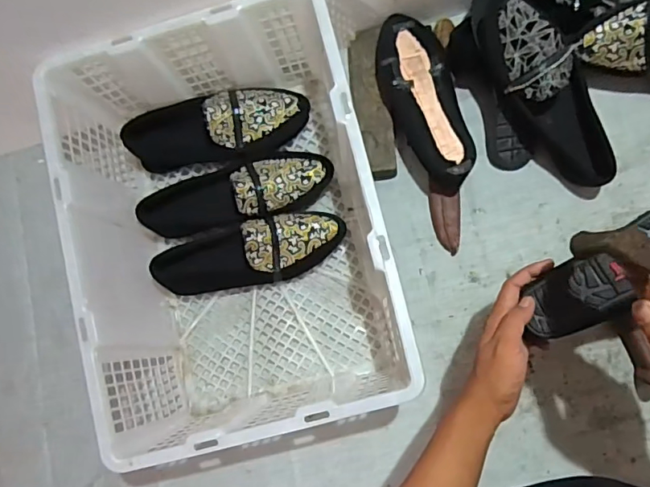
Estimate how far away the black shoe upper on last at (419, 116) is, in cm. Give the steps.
Endpoints: (393, 14), (453, 194)
True span ≈ 24.8 cm
Apparent span = √((453 - 393)² + (194 - 14)²) = 190 px
Focal length ≈ 510 px
Distance = focal length × true span / apparent span = 510 × 24.8 / 190 = 66.6 cm
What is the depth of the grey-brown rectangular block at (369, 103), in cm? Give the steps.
Endpoints: (361, 30), (381, 180)
True span ≈ 20.5 cm
Apparent span = √((381 - 361)² + (180 - 30)²) = 151 px
Distance = focal length × true span / apparent span = 510 × 20.5 / 151 = 69.2 cm
